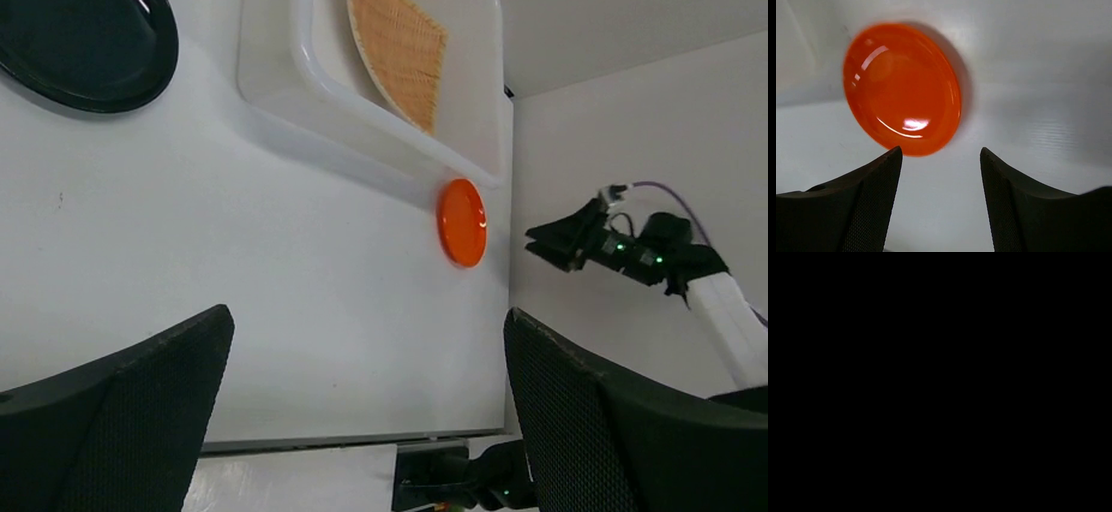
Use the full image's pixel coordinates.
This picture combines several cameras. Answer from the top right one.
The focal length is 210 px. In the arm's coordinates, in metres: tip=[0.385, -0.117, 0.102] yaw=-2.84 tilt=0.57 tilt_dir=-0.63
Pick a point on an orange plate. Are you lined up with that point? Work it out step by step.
Orange plate: pixel (902, 86)
Where the gripper would land: (972, 111)
Gap right in the image ≈ -0.081 m
Gap up in the image ≈ 0.021 m
Image right, in the arm's axes = (cos(yaw), sin(yaw)) = (cos(-2.84), sin(-2.84)) = (-0.955, -0.297)
Image up, in the arm's axes = (-sin(yaw), cos(yaw)) = (0.297, -0.955)
Move = gap right · image right + gap up · image up = -0.081 · (-0.955, -0.297) + 0.021 · (0.297, -0.955) = (0.084, 0.004) m
New position = tip + move = (0.385, -0.117) + (0.084, 0.004) = (0.469, -0.113) m
Length of the move = √(0.084² + 0.004²) = 0.084 m
Lined up (within 0.02 m)? 0.084 ≥ 0.02, so no
